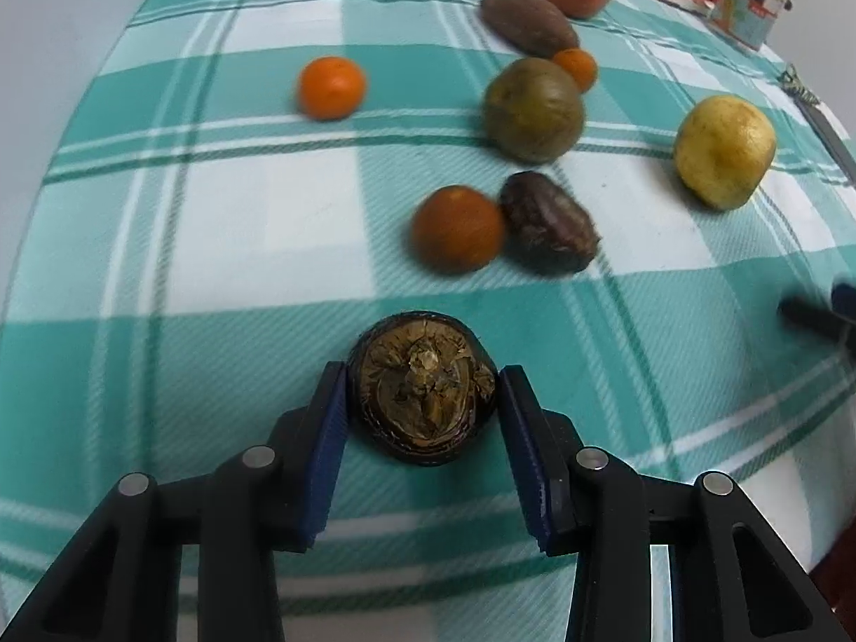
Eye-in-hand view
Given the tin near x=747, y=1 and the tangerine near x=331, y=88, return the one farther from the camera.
The tin
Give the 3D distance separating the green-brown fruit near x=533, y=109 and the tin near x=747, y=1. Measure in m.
Roughly 0.523 metres
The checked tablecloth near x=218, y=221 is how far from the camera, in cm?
Roughly 15.6 centimetres
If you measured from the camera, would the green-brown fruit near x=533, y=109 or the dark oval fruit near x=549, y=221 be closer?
The dark oval fruit
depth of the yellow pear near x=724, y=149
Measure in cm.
Roughly 16.8 centimetres
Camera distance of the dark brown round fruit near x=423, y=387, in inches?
Roughly 4.0 inches
